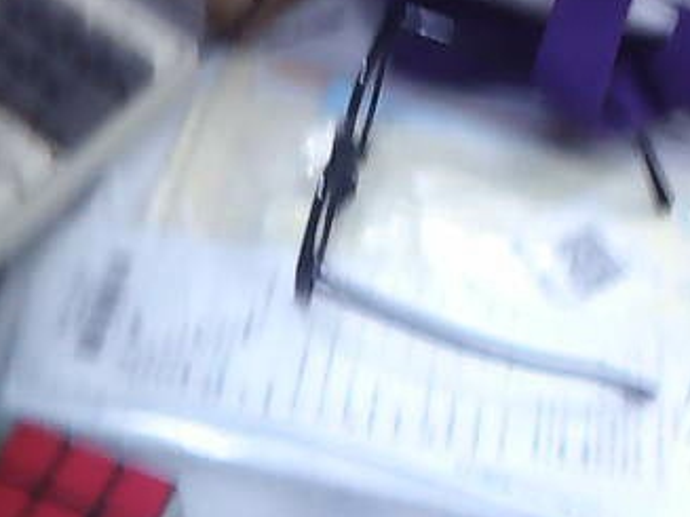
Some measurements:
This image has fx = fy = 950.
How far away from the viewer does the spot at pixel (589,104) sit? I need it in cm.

Maybe 41.9 centimeters.

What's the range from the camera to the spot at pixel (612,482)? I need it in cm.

The depth is 36.5 centimeters.

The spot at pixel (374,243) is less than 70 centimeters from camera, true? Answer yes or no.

Yes.

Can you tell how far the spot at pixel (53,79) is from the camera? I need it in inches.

That's 16.2 inches.

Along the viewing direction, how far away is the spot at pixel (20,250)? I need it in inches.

It's roughly 15.9 inches from the lens.

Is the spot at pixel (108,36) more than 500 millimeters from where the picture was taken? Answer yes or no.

No.

